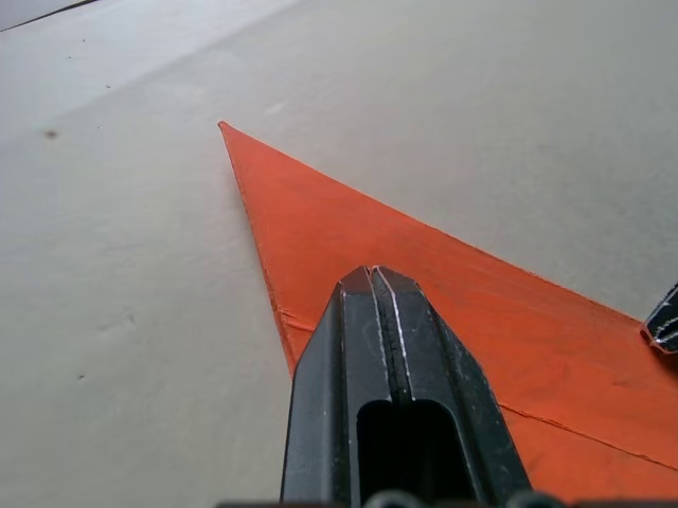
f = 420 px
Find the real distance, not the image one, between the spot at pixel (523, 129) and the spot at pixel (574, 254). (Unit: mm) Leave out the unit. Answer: 59
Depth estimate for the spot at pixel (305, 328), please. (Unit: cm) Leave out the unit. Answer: 10.0
